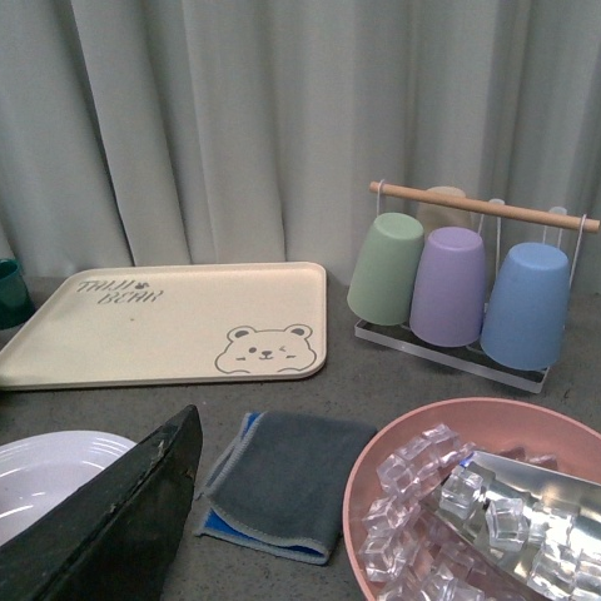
Aligning the claw with the cloth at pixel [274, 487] in the end effector's frame takes 7.6 cm left and 26.9 cm down.
For the fingertips to be even with the cloth, the arm must advance 20.8 cm.
